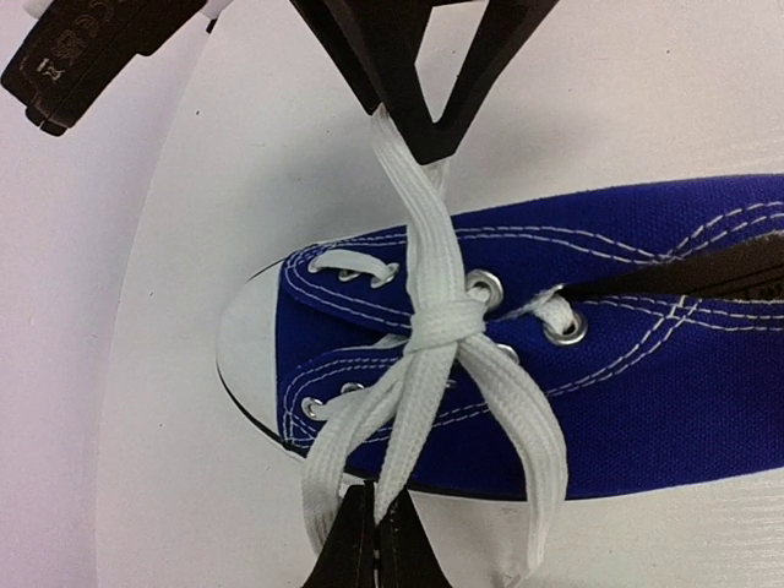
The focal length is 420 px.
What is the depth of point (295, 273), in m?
0.140
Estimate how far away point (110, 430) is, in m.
0.332
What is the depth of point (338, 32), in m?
0.121
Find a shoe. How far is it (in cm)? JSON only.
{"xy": [630, 300], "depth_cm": 7.8}
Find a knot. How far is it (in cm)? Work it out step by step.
Location: (447, 324)
Endpoints: (412, 332), (483, 314)
Apparent span = √((483 - 412)² + (332 - 314)²) = 73 px
Real span ≈ 1.5 cm
Depth = focal length · real span / apparent span = 420 · 1.5 / 73 = 8.6 cm
